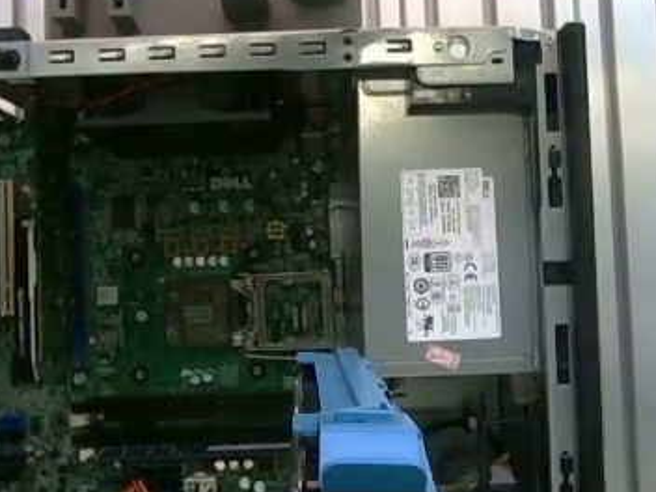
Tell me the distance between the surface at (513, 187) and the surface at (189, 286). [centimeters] 22.3
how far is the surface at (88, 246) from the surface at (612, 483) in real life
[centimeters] 38.1
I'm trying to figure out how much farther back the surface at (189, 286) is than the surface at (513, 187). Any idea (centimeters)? 13.1
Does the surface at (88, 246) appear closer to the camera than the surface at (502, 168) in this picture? no
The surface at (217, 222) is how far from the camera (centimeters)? 47.3
